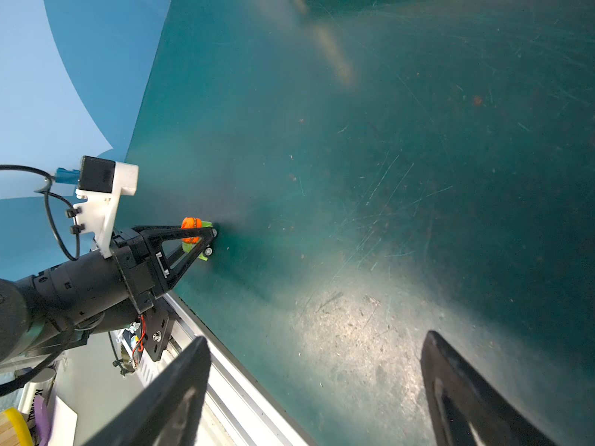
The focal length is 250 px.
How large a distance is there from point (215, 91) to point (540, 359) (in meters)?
0.465

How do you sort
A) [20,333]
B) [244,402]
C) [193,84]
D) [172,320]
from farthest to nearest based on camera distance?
1. [193,84]
2. [172,320]
3. [244,402]
4. [20,333]

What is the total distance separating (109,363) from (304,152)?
1.693 feet

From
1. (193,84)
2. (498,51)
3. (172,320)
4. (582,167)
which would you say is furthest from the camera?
(193,84)

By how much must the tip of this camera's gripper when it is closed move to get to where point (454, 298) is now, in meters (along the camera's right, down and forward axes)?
(0.106, 0.005, 0.075)

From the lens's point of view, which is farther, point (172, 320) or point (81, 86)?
point (81, 86)

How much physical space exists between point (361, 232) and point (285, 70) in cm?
21.9

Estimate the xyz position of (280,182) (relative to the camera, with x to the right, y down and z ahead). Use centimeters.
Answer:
(-1.9, -4.5, 28.7)

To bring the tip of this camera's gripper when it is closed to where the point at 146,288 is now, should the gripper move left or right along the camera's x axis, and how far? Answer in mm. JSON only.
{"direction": "left", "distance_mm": 154}

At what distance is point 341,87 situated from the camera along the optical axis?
249mm

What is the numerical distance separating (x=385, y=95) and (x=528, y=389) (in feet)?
0.723

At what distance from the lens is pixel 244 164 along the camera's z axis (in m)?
0.330

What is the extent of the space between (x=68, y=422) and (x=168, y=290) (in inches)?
20.89

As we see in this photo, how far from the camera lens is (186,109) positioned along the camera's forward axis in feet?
1.483

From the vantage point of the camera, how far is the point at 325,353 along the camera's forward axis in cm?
22.9

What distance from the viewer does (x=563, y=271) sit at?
0.141m

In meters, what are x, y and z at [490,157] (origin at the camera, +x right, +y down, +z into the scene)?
(0.136, -0.043, 0.167)

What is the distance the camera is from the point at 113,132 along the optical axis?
59.1 cm

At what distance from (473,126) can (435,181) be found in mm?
45

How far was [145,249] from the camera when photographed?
0.267 m

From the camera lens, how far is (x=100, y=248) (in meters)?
0.262

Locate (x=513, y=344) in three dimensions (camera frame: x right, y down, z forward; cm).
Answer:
(13.2, 6.9, 15.2)

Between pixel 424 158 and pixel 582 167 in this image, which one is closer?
pixel 582 167

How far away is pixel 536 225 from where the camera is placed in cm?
14.9

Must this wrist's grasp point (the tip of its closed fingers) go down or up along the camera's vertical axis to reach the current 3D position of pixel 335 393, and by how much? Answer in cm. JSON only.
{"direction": "down", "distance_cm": 8.9}

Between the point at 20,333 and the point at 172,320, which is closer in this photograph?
the point at 20,333

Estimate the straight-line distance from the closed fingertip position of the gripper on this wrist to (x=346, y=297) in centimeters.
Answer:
13.2
